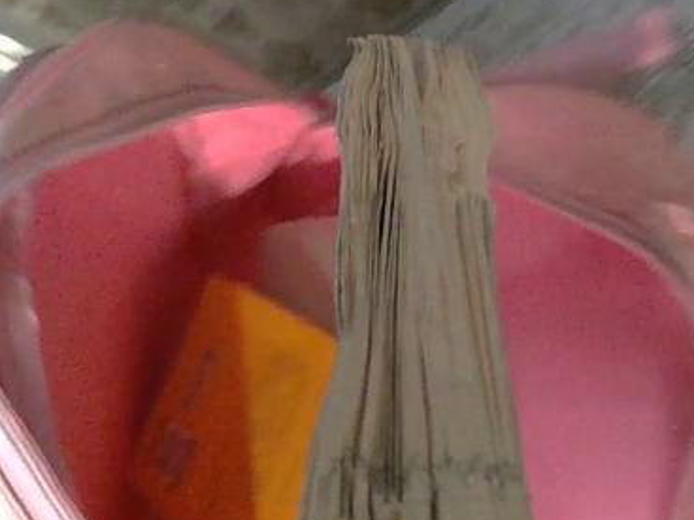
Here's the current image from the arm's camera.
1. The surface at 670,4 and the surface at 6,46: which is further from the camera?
surface at 6,46
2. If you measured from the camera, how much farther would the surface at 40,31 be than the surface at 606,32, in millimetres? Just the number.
375
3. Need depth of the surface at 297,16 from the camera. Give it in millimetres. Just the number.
716
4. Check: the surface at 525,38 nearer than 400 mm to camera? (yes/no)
No
